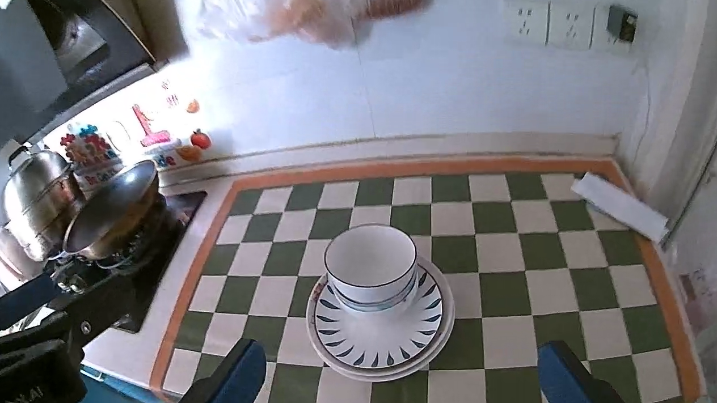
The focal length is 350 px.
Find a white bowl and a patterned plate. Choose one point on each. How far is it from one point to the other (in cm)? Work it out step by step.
White bowl: pixel (369, 262), depth ~ 42.8 cm
Patterned plate: pixel (363, 344), depth ~ 46.2 cm
Offset in the image plane ~ 11.5 cm
Depth offset = 46.2 - 42.8 = 3.4 cm
Distance = sqrt(offset in the image plane**2 + depth offset**2) = sqrt(11.5**2 + 3.4**2) = 12.0 cm
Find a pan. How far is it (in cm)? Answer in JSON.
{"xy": [111, 234], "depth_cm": 52.3}
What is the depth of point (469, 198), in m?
0.650
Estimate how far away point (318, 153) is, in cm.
77.0
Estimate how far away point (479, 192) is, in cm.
65.6
